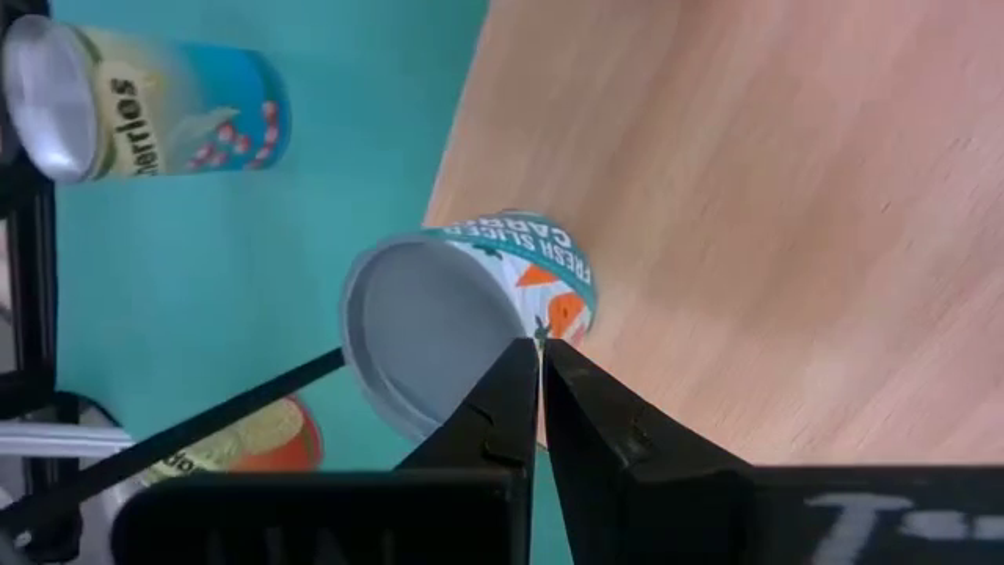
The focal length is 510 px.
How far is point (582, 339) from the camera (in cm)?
18.2
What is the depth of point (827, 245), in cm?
13.9
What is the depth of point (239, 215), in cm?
32.0
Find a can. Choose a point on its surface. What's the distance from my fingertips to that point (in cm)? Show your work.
Where the fingertips would meet: pixel (549, 367), depth ≈ 10.9 cm
Can: pixel (134, 107), depth ≈ 21.5 cm
Ahead = object depth - fingertip depth = 21.5 - 10.9 = 10.6 cm
Right of the fingertips ≈ -16.5 cm
Down from the fingertips ≈ -9.2 cm
Straight-line distance = sqrt(ahead^2 + right^2 + down^2) = sqrt(10.6^2 + (-16.5)^2 + (-9.2)^2) = 21.7 cm
